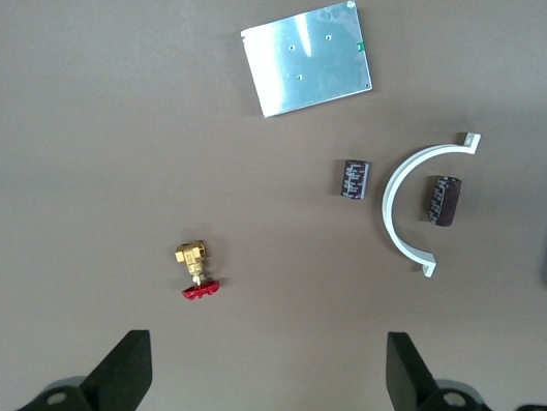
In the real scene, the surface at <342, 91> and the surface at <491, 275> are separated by 34.4 cm, point to point.
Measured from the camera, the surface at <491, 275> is 55.9 cm away.
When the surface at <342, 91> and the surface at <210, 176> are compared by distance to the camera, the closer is the surface at <342, 91>.
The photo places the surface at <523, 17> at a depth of 45.6 cm.
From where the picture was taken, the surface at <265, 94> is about 46.5 cm away.
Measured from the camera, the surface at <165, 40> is 48.9 cm away.
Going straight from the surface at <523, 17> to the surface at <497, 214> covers 24.8 cm.
